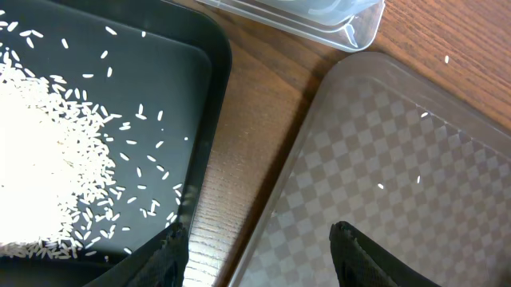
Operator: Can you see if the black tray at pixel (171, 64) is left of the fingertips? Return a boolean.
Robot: true
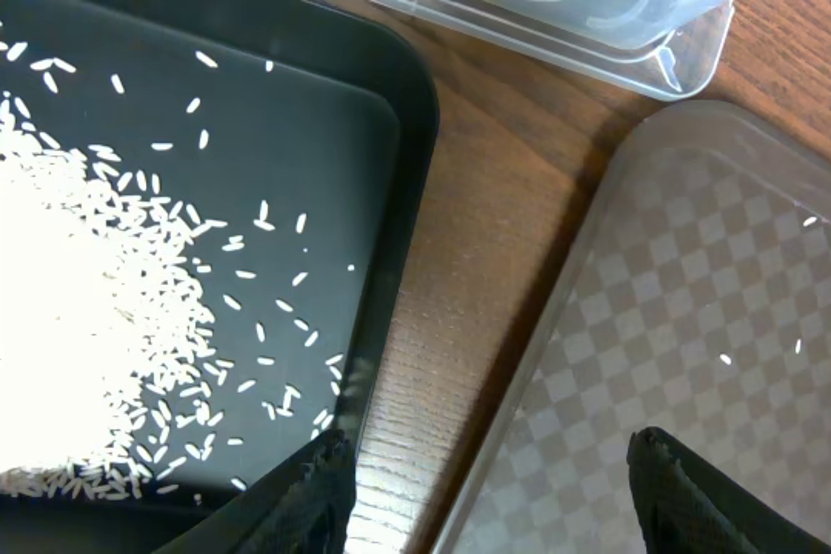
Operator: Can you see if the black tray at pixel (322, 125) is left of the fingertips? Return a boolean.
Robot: true
